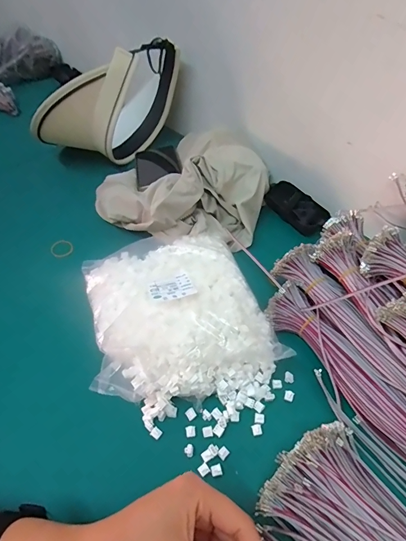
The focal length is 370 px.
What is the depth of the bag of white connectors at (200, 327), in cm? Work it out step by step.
Edges: (99, 350), (292, 350)
True size ~ 22.3 cm
Apparent size = 292 - 99 = 193 px
Depth = focal length * true size / apparent size = 370 * 22.3 / 193 = 42.8 cm
